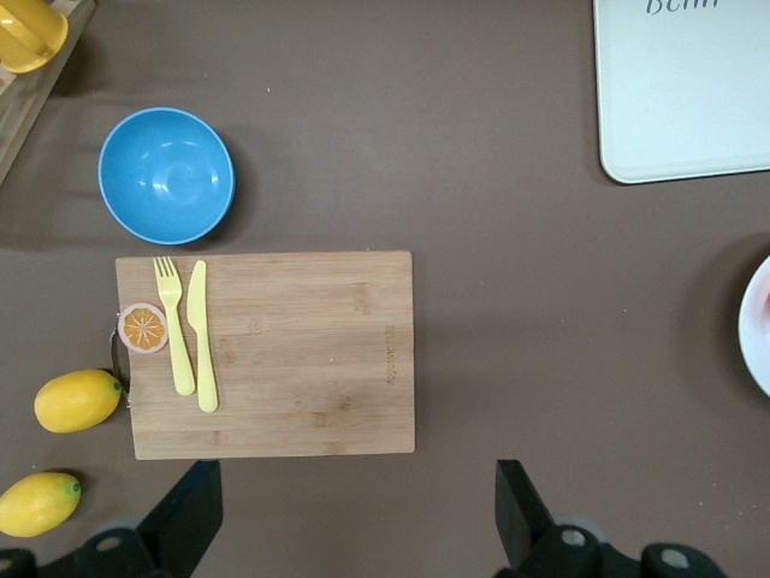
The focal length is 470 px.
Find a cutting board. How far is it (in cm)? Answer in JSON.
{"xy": [302, 354], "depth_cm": 53.3}
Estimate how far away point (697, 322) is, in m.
0.554
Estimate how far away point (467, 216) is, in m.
0.532
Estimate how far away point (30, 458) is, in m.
0.555
